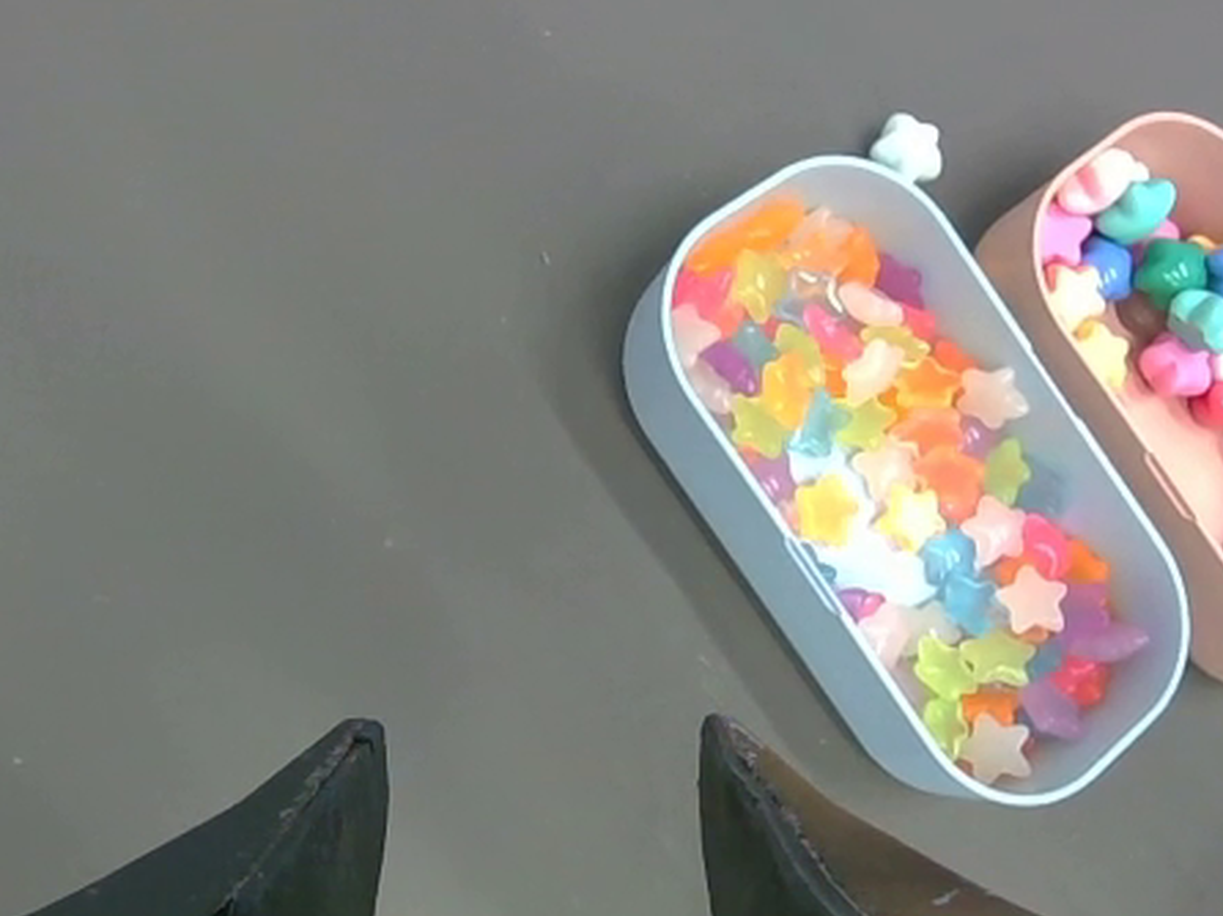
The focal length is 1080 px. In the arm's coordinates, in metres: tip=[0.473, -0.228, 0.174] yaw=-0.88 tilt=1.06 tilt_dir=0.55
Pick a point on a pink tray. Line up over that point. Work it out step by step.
Pink tray: pixel (1216, 179)
Going straight down, the gripper lands at: (414, 773)
Error right in the image: about 0.256 m
Error up in the image: about 0.192 m
Image right, in the arm's axes = (cos(yaw), sin(yaw)) = (cos(-0.88), sin(-0.88)) = (0.637, -0.771)
Image up, in the arm's axes = (-sin(yaw), cos(yaw)) = (0.771, 0.637)
Move = error right * image right + error up * image up = 0.256 * (0.637, -0.771) + 0.192 * (0.771, 0.637) = (0.311, -0.075) m
Target = tip + move = (0.473, -0.228) + (0.311, -0.075) = (0.784, -0.303) m
Distance to move = sqrt(0.311^2 + (-0.075)^2) = 0.320 m
Lined up before the move (within 0.02 m)? 0.320 >= 0.02, so no
